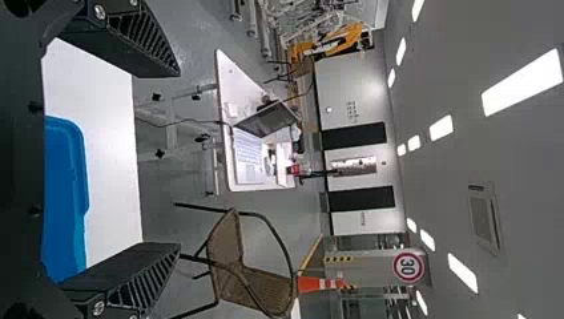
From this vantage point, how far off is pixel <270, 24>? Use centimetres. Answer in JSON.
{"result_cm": 490.4}
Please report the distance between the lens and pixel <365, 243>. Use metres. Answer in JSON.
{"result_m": 9.815}
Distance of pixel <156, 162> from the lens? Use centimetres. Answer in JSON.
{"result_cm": 179.4}
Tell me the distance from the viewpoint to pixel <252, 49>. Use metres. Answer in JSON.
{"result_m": 3.967}
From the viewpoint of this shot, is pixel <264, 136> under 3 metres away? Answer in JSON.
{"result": true}
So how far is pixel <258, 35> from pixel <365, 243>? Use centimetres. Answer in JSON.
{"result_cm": 790.7}
